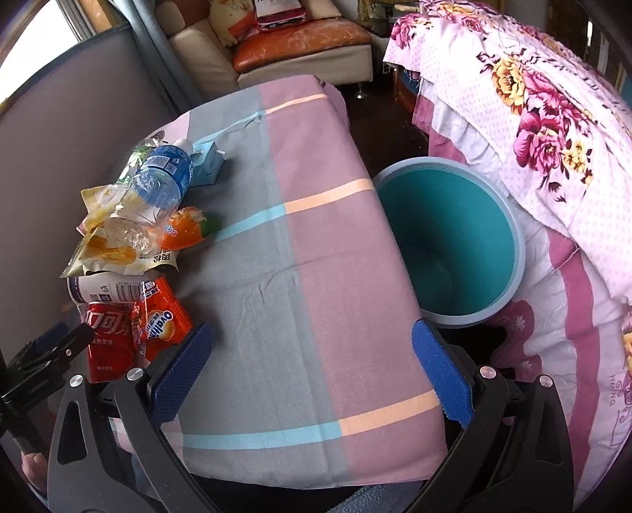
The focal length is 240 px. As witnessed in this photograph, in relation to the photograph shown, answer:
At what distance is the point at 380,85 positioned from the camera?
1150 mm

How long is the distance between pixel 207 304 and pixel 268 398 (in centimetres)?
10.8

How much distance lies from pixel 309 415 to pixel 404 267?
15.0cm

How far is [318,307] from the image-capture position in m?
0.201

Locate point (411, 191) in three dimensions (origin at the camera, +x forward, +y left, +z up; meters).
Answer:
(0.350, -0.156, 0.099)

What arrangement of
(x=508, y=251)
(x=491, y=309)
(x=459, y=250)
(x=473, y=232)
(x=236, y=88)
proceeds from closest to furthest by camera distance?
(x=491, y=309) < (x=508, y=251) < (x=473, y=232) < (x=459, y=250) < (x=236, y=88)

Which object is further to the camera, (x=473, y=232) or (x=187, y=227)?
(x=473, y=232)

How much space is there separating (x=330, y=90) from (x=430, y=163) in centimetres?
30.7

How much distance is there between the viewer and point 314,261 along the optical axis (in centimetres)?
21.9

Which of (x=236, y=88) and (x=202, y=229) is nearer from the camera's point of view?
(x=202, y=229)

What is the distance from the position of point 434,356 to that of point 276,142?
30.5cm

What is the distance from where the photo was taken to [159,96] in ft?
2.729

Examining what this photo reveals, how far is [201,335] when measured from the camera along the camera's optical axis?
0.098 m

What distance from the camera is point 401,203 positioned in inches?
14.33

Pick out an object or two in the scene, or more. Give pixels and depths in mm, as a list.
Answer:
- teal bin (454, 237): 401 mm

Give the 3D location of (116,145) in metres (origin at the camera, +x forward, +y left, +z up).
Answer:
(0.573, 0.677, 0.380)

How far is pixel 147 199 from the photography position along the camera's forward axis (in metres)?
0.198

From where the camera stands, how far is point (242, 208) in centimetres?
26.2
